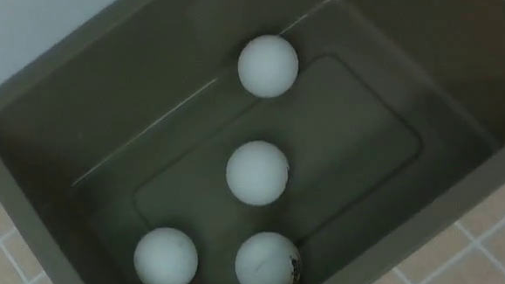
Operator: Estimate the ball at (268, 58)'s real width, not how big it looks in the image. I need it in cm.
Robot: Probably around 3.9 cm.
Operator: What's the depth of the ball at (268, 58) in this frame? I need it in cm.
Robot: 51.3 cm, roughly.
